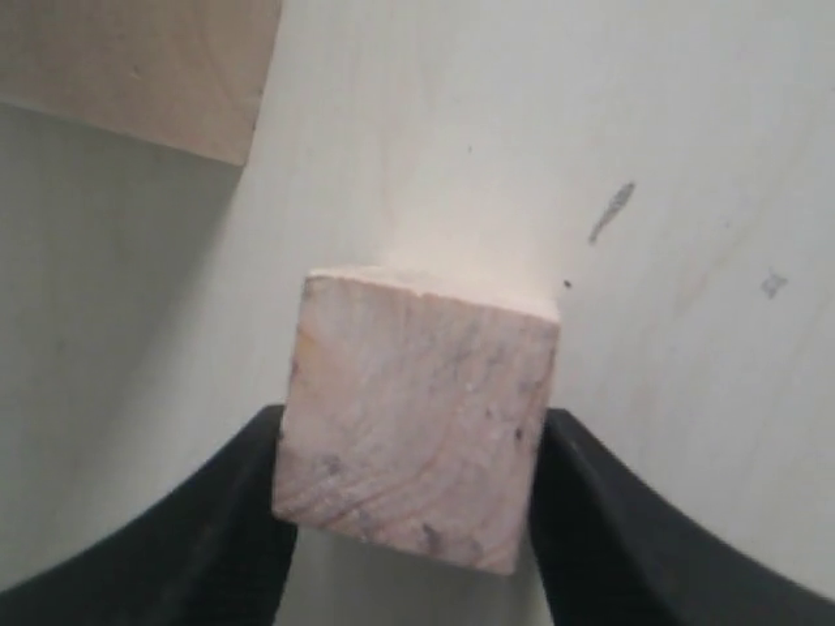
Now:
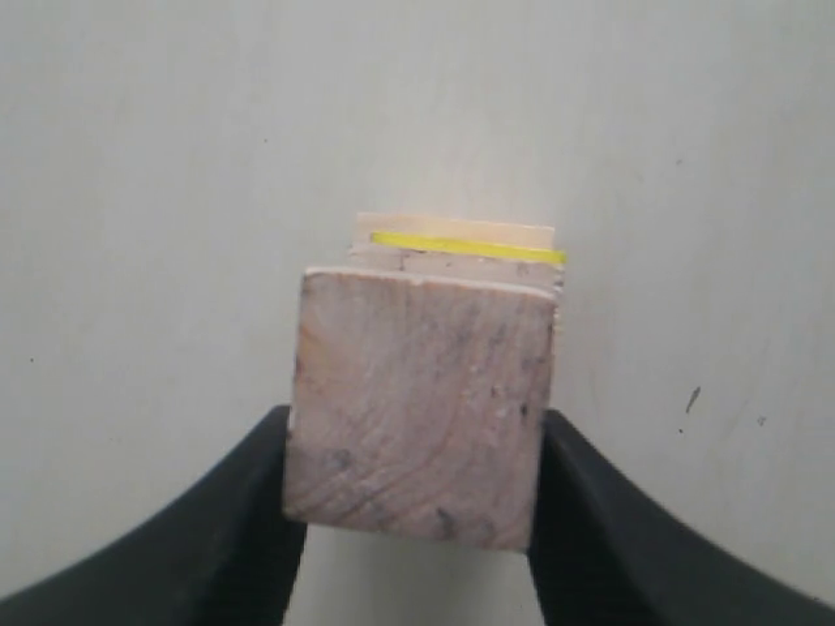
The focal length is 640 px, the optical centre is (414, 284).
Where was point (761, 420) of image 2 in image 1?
[769, 284]
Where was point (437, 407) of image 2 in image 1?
moved
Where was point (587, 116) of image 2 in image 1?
out of view
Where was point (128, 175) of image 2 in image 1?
out of view
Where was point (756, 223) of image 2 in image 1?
out of view
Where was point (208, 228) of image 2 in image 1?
out of view
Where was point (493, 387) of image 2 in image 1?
moved
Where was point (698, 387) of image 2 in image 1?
[629, 185]
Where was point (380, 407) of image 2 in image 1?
moved
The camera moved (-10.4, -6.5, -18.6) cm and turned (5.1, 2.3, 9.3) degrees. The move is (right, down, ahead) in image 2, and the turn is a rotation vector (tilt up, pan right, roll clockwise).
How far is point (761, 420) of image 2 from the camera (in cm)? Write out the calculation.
In image 1: (769, 284)
Lens distortion: small
Without the rotation = (769, 284) rotated by (-5.1, -2.3, -9.3) degrees = (736, 286)
Parallax in y = 286 - 420 = -134 px
Pixels from centre = 286 - 284 = 2 px
Depth = (focal length * move down - pixels from centre * move ahead) / parallax = (640 * (-6.5) - 2 * (-18.6)) / (-134) = (-4160 - (-37.2)) / (-134) = -4122.8 / (-134) = 30.8 cm
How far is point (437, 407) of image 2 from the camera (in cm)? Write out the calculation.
In image 1: it moved, so can't triangulate
Estimated depth: about 9.7 cm
